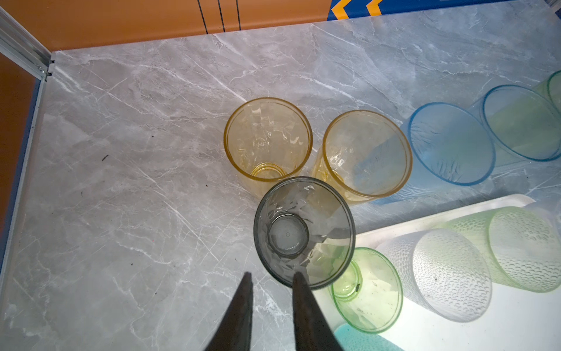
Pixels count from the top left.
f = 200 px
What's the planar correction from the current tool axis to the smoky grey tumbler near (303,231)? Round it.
right by 5 cm, then down by 11 cm
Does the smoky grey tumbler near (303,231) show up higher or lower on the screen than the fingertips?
higher
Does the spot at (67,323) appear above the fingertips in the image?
no
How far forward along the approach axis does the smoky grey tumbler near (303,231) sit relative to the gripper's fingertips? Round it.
~15 cm
